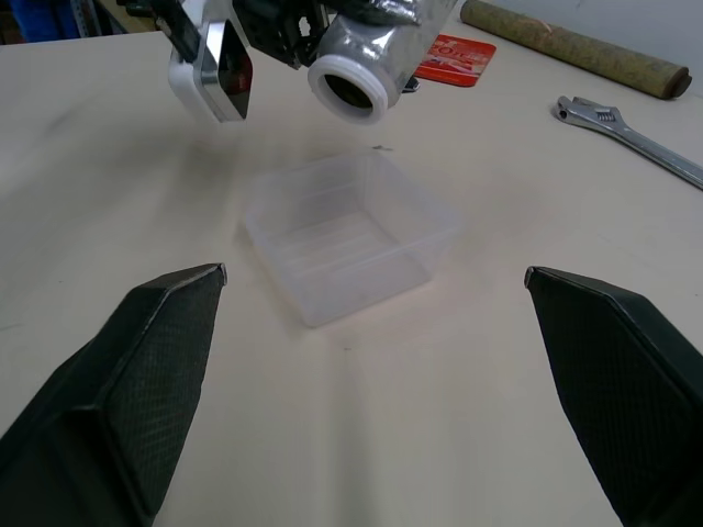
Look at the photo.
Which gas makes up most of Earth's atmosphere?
Nitrogen makes up most of Earth's atmosphere.
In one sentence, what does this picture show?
A clear plastic container sits on a whitish work surface between two dark gripper fingers, with other equipment and tools farther back.
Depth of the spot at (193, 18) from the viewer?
~0.214 m
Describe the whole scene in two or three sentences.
Two black gripper fingers reach in from the lower corners over a pale surface, with an empty-looking translucent plastic container between them. At the top, part of a device with a silvery, white-rimmed cylinder hangs over the surface near a flat red item. An adjustable wrench and a long brownish-green roll lie toward the upper right.
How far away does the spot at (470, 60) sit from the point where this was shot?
~0.631 m
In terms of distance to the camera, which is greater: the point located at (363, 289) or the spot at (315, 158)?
The spot at (315, 158)
